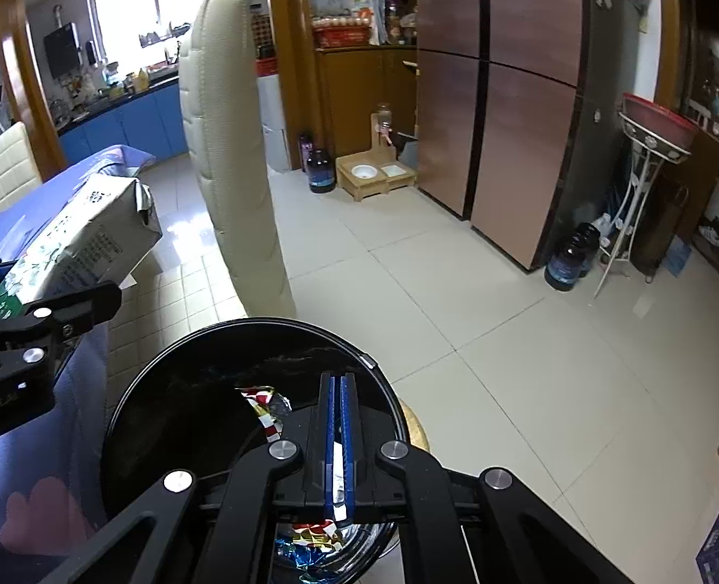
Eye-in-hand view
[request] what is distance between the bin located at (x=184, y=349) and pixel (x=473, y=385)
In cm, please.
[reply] 90.6 cm.
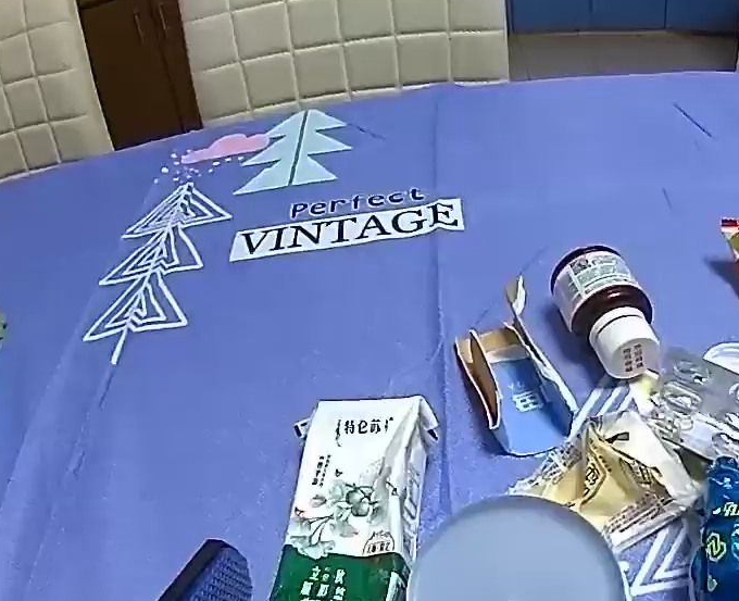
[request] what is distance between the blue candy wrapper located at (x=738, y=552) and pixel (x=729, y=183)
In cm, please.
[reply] 33.6 cm.
